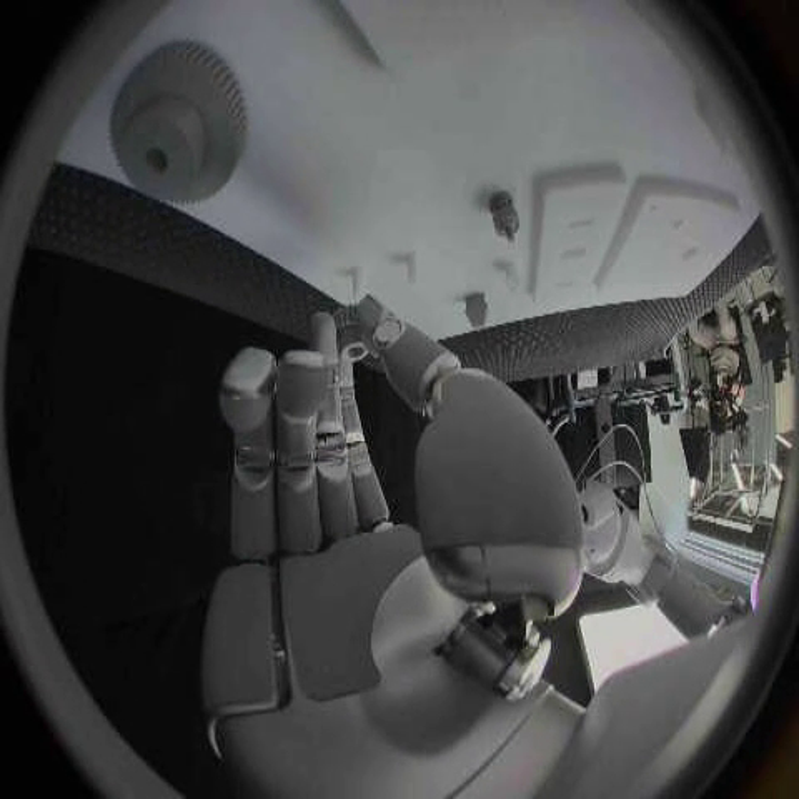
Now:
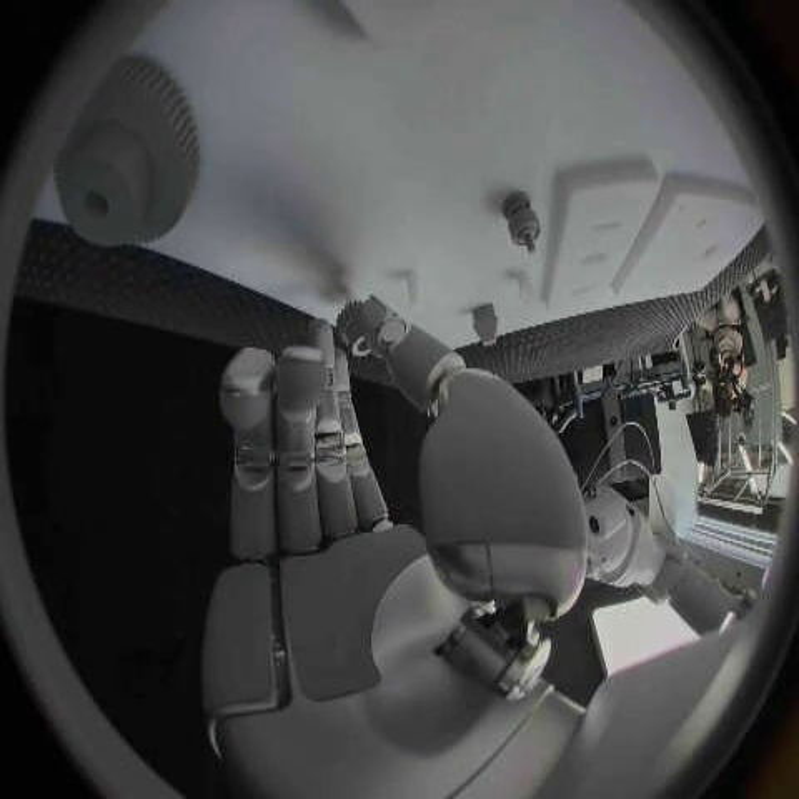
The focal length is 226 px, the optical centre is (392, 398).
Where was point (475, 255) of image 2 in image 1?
[465, 245]
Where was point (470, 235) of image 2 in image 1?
[460, 226]
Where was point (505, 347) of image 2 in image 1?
[497, 340]
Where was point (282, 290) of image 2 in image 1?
[293, 264]
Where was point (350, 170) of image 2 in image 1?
[360, 165]
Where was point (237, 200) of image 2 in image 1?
[264, 180]
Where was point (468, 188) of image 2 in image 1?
[458, 186]
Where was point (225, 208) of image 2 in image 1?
[253, 186]
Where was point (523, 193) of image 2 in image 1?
[506, 192]
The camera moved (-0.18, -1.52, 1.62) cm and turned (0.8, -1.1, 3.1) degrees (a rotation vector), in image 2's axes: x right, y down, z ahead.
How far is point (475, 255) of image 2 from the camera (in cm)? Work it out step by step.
In image 1: (465, 245)
Lens distortion: too large to triangulate
Estimated depth ~ 11.4 cm
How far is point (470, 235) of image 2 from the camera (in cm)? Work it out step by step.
In image 1: (460, 226)
Lens distortion: too large to triangulate
Estimated depth ~ 10.0 cm
